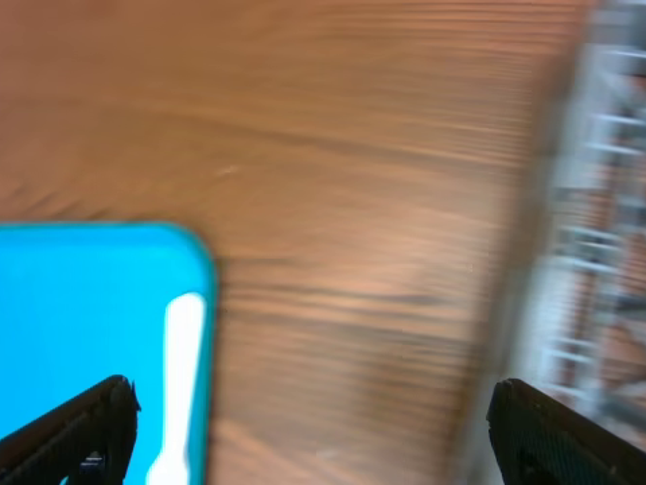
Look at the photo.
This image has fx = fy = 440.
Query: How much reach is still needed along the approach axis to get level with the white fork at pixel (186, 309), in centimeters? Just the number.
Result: 19.2
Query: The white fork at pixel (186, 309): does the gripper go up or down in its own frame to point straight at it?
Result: down
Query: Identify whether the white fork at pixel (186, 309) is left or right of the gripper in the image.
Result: left
